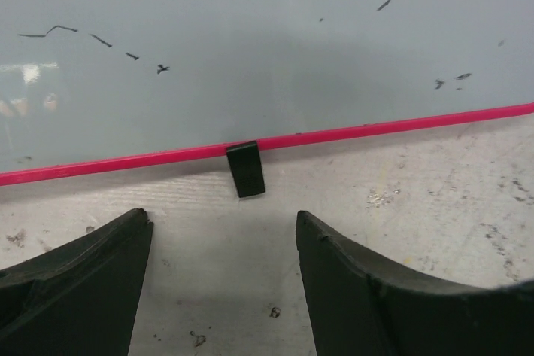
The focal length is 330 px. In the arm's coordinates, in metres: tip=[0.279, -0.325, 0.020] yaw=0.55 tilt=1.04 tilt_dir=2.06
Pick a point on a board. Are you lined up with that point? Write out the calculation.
Board: at (77, 84)
Going straight down, the gripper lands at: (219, 217)
Error right in the picture ≈ -0.070 m
Error up in the picture ≈ 0.064 m
Picture right, in the arm's axes = (cos(yaw), sin(yaw)) = (cos(0.55), sin(0.55)) = (0.853, 0.523)
Picture up, in the arm's axes = (-sin(yaw), cos(yaw)) = (-0.523, 0.853)
Move = error right × picture right + error up × picture up = -0.070 × (0.853, 0.523) + 0.064 × (-0.523, 0.853) = (-0.093, 0.018) m
Goal = tip + move = (0.279, -0.325) + (-0.093, 0.018) = (0.186, -0.307) m
Length of the move = √((-0.093)² + 0.018²) = 0.095 m
Lined up (within 0.02 m)? 0.095 ≥ 0.02, so no
